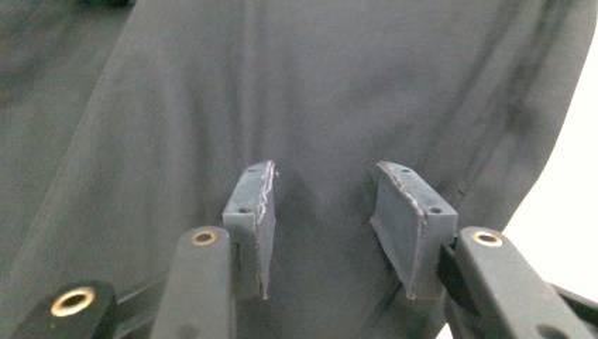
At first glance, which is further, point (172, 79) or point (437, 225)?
point (172, 79)

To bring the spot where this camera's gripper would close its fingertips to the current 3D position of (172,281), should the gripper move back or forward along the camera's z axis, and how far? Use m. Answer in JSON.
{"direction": "back", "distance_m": 0.057}

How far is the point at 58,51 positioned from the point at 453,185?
9.28 inches

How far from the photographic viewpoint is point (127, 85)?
0.165 metres

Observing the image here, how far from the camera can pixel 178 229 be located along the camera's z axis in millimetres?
144

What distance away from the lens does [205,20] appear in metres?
0.176

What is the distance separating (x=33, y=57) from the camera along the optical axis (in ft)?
0.603

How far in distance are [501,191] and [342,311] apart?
91 millimetres

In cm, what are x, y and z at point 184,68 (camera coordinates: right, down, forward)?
(-6.3, -5.6, 16.9)

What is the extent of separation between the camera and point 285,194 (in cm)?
14.0

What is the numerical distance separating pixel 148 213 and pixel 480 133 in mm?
166

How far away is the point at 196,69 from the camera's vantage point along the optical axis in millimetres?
170

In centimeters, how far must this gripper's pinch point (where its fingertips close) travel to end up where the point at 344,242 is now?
3.0

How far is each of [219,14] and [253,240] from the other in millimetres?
153

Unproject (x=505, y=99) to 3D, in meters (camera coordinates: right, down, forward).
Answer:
(0.107, -0.036, 0.158)

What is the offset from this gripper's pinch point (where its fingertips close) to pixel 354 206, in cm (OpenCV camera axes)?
(1.6, 1.0, 2.2)

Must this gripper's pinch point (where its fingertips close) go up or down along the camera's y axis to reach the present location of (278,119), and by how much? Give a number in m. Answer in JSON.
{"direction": "up", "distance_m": 0.032}

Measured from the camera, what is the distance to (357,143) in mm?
142

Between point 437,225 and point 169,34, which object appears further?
point 169,34

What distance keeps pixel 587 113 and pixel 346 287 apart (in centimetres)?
14.5

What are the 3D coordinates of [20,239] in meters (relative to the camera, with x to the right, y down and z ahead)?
(-0.133, 0.034, 0.146)

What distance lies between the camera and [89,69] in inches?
7.10

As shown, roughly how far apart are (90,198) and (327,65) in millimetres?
133

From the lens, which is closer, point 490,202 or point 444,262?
point 444,262

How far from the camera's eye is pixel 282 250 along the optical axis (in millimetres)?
127
